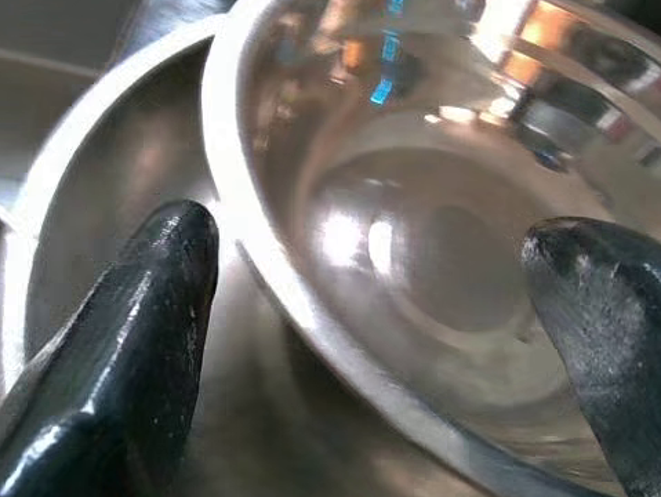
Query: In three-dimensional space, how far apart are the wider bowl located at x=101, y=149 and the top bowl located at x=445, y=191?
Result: 0.091 m
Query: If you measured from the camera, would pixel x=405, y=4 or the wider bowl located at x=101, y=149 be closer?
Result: The wider bowl located at x=101, y=149
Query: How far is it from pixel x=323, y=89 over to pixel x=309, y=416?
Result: 0.081 m
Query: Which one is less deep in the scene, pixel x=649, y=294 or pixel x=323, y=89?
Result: Pixel x=649, y=294
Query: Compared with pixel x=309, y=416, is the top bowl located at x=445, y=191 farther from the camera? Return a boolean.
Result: True
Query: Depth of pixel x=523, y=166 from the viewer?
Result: 0.161 m
